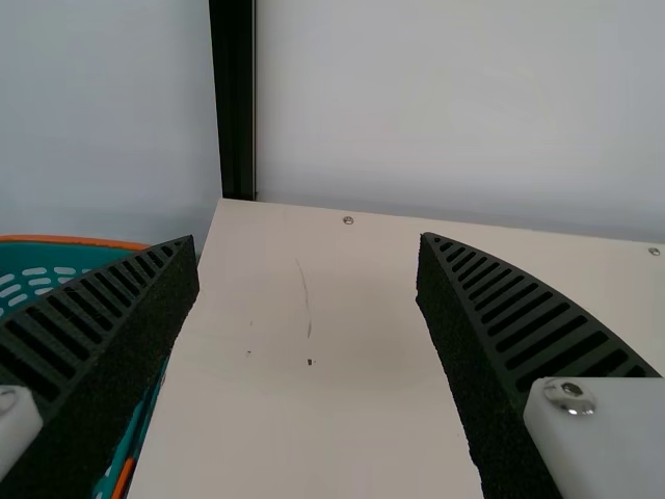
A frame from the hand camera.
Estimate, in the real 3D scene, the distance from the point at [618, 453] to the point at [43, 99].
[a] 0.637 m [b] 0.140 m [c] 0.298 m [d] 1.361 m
a
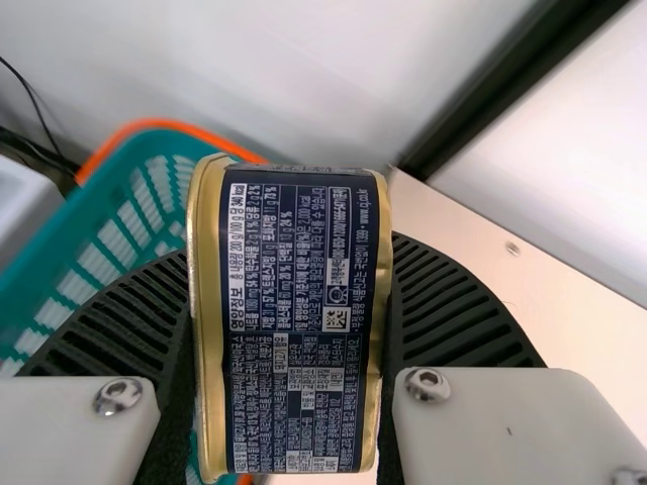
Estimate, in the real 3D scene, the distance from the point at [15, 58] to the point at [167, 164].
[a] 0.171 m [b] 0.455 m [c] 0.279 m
b
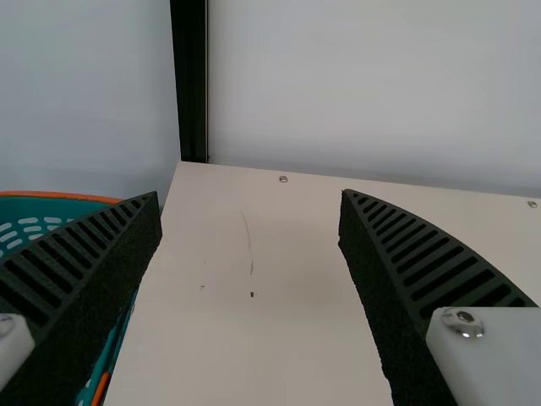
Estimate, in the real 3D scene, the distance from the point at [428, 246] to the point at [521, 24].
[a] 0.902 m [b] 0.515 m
b
